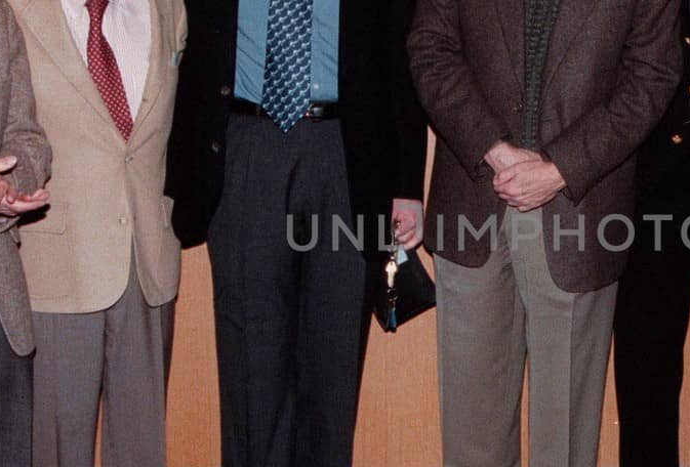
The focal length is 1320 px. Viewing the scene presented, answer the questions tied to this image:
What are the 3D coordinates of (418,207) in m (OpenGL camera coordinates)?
(0.20, 0.07, -3.56)

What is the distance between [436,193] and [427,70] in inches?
13.6

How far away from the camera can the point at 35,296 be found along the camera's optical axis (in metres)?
3.34

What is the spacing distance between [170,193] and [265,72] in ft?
1.31

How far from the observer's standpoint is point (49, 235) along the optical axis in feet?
10.9

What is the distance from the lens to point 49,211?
334cm

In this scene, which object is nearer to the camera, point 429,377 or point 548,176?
point 548,176

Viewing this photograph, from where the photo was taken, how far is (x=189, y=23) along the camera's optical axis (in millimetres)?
3524

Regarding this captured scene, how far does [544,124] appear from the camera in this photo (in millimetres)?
3332

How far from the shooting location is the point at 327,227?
11.4ft

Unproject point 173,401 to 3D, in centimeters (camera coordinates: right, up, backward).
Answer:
(-52, -52, -420)

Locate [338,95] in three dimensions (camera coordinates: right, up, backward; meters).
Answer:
(-0.01, 0.36, -3.46)

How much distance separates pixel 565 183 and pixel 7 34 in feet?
4.48

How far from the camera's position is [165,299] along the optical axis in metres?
3.49

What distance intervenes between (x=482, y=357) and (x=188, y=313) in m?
1.06

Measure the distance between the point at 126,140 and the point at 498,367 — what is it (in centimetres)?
113

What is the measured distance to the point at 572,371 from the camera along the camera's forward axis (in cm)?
345

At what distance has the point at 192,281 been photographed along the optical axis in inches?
163

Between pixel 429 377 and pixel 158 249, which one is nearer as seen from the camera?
pixel 158 249

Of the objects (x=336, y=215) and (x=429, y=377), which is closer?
(x=336, y=215)

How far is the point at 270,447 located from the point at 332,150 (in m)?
0.81
